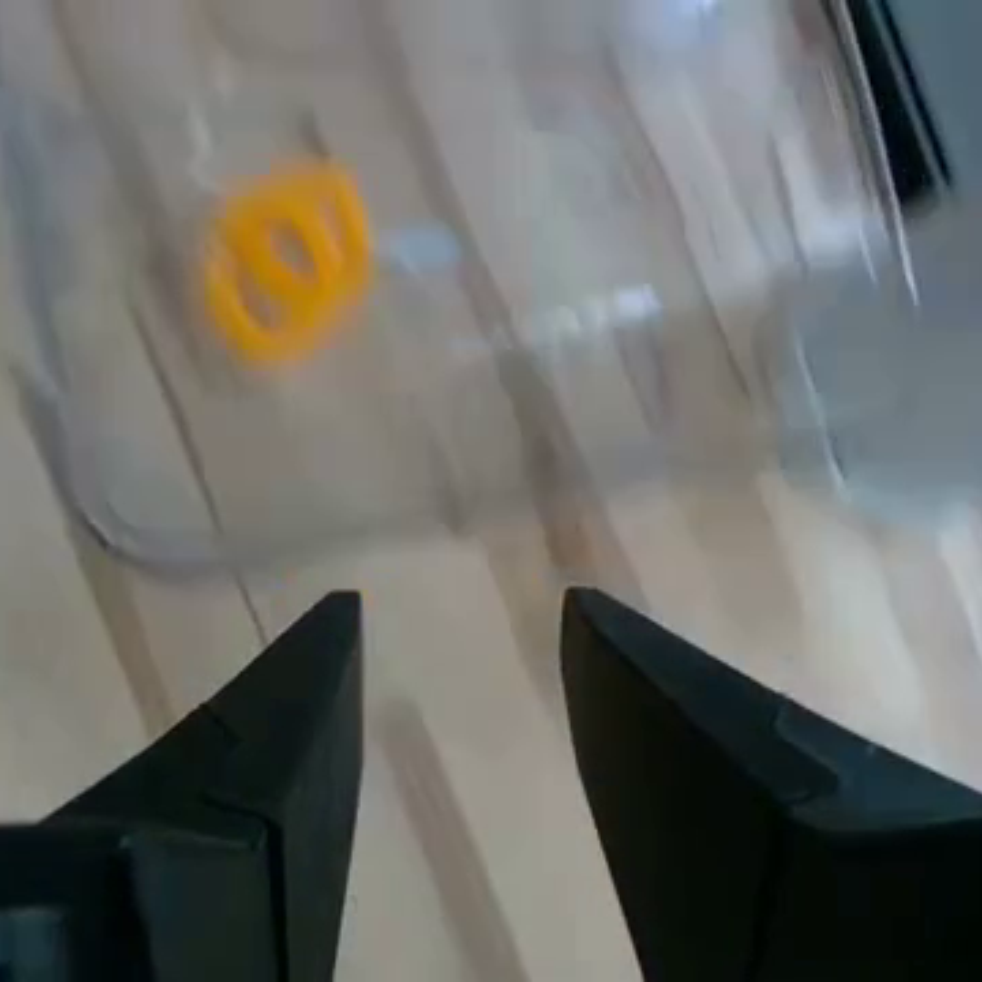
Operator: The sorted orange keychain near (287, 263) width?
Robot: 6.1 centimeters.
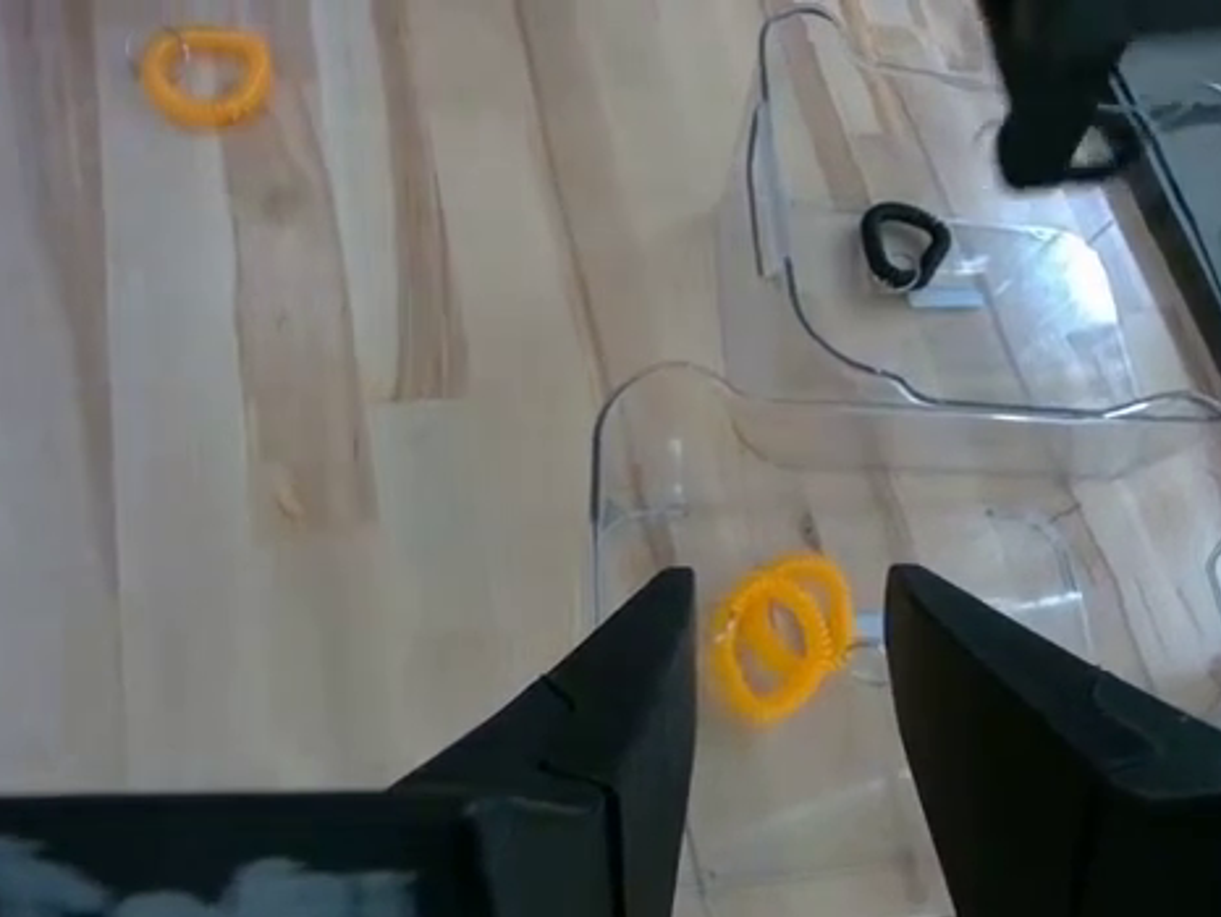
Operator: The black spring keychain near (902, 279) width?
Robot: 4.6 centimeters.
